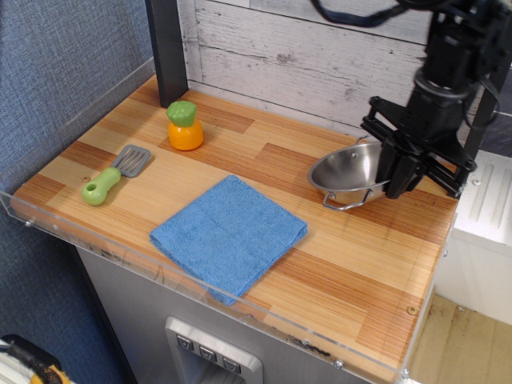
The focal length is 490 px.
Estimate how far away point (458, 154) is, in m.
0.367
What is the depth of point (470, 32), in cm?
33.6
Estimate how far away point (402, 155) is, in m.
0.400
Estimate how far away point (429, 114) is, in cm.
35.8
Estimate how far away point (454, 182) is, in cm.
37.2
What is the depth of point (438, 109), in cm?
35.0
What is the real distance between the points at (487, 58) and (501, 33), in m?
0.018
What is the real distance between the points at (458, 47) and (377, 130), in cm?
10.6
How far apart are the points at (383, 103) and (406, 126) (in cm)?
3.5
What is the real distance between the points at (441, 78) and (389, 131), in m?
0.076
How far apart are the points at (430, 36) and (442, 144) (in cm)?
8.3
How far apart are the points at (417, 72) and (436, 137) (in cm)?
5.3
